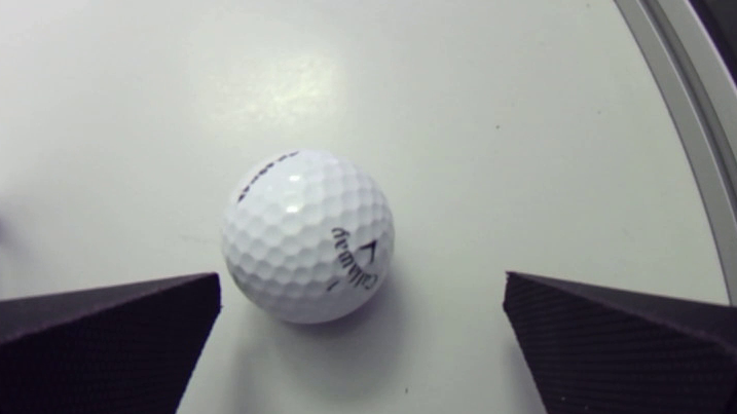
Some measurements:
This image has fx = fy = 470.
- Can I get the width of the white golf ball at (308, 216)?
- That'd be about 1.5 inches.
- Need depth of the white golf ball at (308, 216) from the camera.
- About 3.8 inches.
